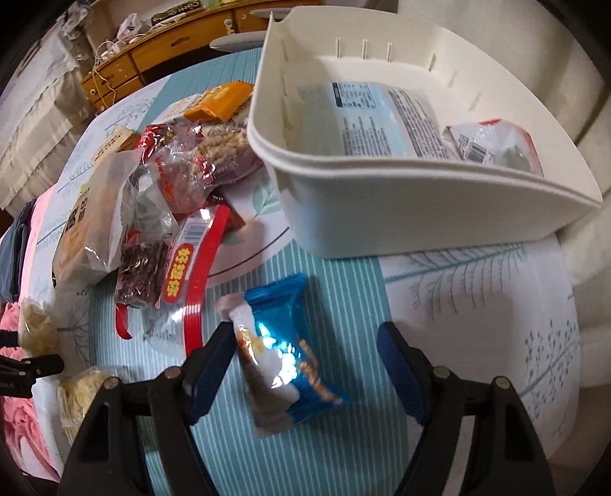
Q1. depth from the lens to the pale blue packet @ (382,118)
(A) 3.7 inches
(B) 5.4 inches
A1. B

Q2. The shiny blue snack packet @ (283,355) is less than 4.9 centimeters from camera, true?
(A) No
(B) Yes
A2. A

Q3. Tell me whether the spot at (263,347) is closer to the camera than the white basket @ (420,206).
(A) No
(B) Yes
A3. A

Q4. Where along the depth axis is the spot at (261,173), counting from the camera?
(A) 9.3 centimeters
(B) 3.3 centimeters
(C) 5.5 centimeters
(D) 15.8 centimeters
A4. D

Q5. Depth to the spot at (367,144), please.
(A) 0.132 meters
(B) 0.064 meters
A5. A

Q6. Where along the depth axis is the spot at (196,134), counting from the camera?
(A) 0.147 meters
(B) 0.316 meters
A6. A

